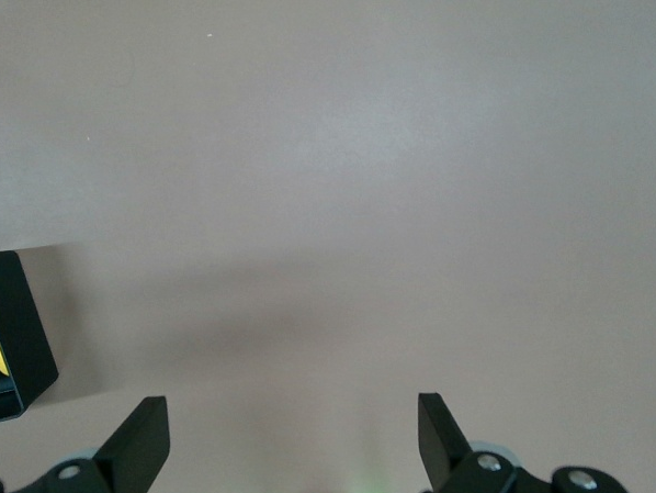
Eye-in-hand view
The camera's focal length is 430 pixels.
Prompt: Which has the larger depth value, the spot at pixel (565, 478) or the spot at pixel (21, 255)?
Response: That's the spot at pixel (21, 255).

Prompt: the depth at the spot at pixel (150, 354), in millimetres?
Response: 686 mm from the camera.

Prompt: What distance separates the spot at pixel (37, 415) from the camera, in millimetres?
Response: 697 mm from the camera.

Prompt: How far back from the lens is the spot at pixel (192, 467), in millimetres?
Response: 717 mm from the camera.

Prompt: Estimate the camera's range to the spot at pixel (259, 194). Measure in millimetres.
Response: Its depth is about 652 mm.

